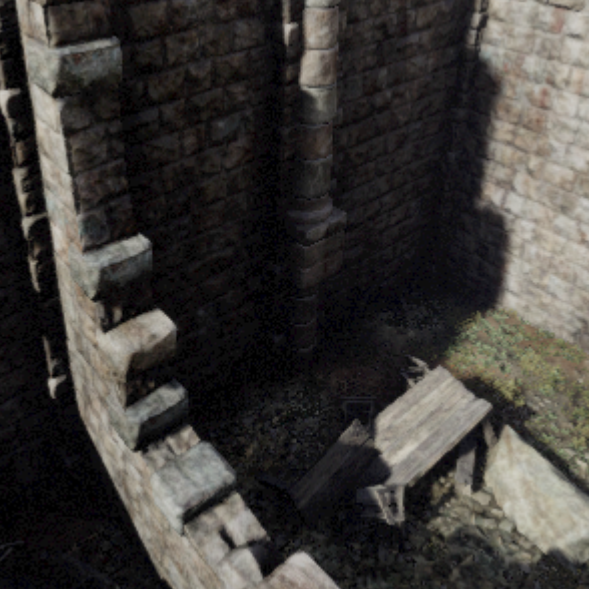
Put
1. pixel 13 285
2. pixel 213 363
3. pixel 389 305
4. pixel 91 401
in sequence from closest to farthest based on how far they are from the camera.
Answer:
pixel 13 285 → pixel 91 401 → pixel 213 363 → pixel 389 305

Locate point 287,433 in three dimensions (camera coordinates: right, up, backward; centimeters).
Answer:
(-15, -238, -1200)

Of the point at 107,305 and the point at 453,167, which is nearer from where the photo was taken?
the point at 107,305

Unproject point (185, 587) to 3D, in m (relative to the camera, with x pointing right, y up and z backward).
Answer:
(-1.39, -3.60, -8.71)

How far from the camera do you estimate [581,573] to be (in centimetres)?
973

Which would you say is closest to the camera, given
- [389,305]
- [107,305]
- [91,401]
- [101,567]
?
[107,305]

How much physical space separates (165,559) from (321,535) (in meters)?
2.50

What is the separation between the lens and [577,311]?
534 inches

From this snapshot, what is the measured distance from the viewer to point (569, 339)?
46.0 ft

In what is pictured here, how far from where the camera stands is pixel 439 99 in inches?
513

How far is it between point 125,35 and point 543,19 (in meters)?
7.95

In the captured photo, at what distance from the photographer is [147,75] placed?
830 centimetres

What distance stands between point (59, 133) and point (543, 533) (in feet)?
29.0

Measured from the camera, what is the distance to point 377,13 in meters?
10.6

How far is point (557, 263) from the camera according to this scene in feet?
44.0

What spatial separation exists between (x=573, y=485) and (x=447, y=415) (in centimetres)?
206

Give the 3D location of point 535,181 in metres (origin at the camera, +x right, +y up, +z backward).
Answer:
(4.87, 2.36, -12.96)

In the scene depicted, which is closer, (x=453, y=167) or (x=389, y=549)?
(x=389, y=549)

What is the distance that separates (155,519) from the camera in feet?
28.6

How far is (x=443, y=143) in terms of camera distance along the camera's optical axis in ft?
45.6

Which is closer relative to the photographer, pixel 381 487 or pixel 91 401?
pixel 91 401

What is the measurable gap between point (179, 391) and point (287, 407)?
4.37 metres

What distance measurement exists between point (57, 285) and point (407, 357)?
704cm
